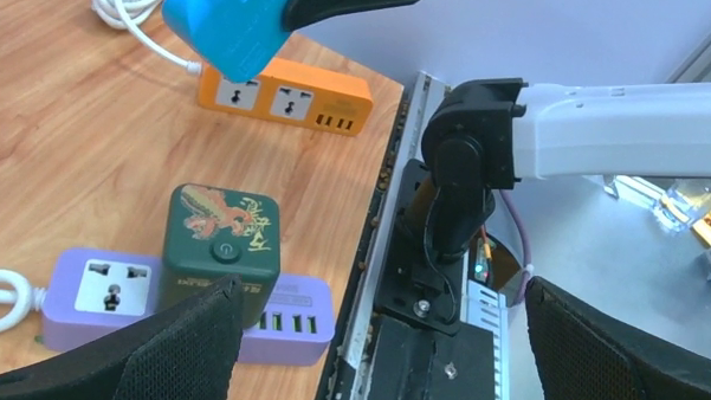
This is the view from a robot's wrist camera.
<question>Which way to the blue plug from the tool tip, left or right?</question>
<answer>Left</answer>
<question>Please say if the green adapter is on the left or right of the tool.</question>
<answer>Left</answer>
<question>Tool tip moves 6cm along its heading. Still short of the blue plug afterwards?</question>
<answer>Yep</answer>
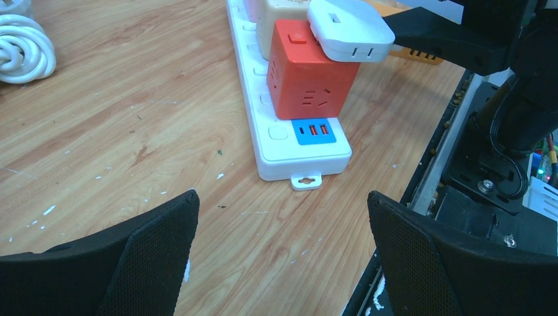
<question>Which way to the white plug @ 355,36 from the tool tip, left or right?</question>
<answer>Right</answer>
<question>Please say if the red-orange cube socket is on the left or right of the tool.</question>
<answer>Right</answer>
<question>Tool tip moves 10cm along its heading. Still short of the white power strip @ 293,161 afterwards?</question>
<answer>Nope</answer>
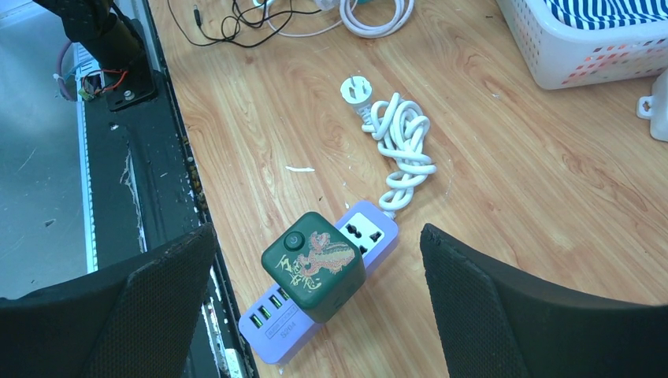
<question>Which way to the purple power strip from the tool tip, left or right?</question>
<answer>Left</answer>
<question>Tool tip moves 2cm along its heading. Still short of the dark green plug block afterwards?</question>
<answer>Yep</answer>
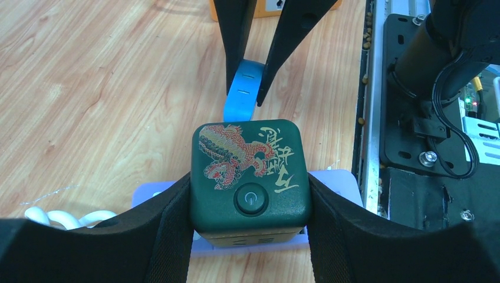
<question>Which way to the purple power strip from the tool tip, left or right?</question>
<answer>Right</answer>
